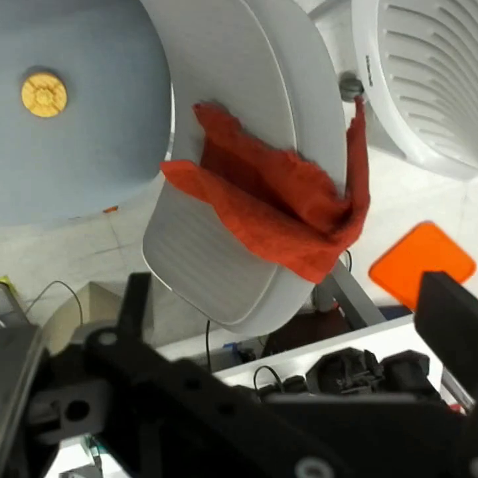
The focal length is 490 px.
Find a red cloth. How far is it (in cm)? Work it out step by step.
Location: (276, 201)
Endpoints: (191, 196), (369, 189)
Size in pixels = sqrt((369 - 191)^2 + (196 - 189)^2) = 178 px
Physical size ≈ 21.4 cm
Depth = focal length * physical size / size in pixels = 490 * 21.4 / 178 = 58.9 cm
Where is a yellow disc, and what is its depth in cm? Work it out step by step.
Location: (43, 88)
Endpoints: (21, 94), (66, 94)
Size in pixels = 66 - 21 = 45 px
Physical size ≈ 7.2 cm
Depth = focal length * physical size / size in pixels = 490 * 7.2 / 45 = 78.4 cm
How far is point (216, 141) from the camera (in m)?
0.620
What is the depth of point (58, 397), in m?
0.101
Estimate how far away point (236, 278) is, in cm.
64.5
